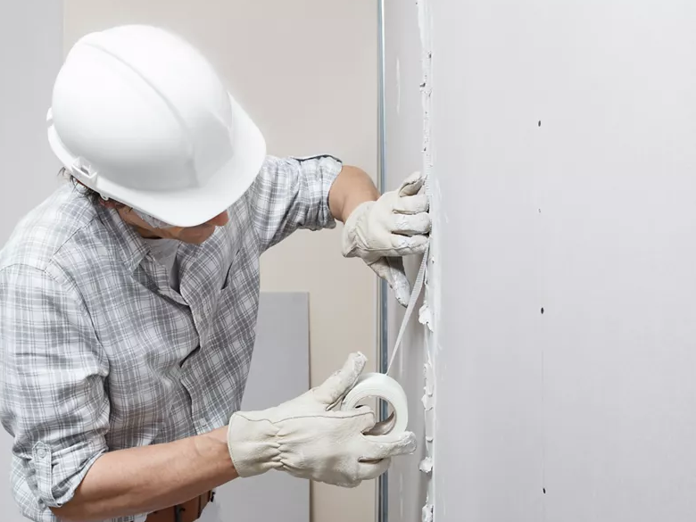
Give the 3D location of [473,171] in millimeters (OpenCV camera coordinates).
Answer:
(182, -130, 1043)

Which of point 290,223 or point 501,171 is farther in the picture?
point 290,223

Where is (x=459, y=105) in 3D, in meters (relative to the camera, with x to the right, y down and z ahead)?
(0.17, -0.24, 1.12)

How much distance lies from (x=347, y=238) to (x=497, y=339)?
2.10ft

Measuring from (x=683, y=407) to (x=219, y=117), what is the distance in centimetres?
96

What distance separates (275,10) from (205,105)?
5.30 feet

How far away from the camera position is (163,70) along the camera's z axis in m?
1.20

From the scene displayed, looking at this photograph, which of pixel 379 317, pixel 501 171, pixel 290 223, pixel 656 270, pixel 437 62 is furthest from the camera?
pixel 379 317

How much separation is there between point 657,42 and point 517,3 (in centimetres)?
33

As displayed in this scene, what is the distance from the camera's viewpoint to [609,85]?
0.58m

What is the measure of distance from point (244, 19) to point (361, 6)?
0.43 m

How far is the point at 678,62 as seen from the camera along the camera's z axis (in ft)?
1.61

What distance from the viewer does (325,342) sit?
9.19ft

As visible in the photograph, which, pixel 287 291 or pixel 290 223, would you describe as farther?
pixel 287 291

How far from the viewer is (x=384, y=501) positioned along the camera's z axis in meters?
2.61

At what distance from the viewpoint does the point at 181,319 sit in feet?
4.89

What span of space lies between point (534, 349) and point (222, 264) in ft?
3.01

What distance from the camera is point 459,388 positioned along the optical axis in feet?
3.78

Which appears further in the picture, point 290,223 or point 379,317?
point 379,317

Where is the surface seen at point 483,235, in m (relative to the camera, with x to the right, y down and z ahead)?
(0.19, -0.04, 0.99)

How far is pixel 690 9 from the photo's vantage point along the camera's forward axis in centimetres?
48

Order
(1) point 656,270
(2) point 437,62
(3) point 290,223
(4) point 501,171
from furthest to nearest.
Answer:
1. (3) point 290,223
2. (2) point 437,62
3. (4) point 501,171
4. (1) point 656,270

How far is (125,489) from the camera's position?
1321mm
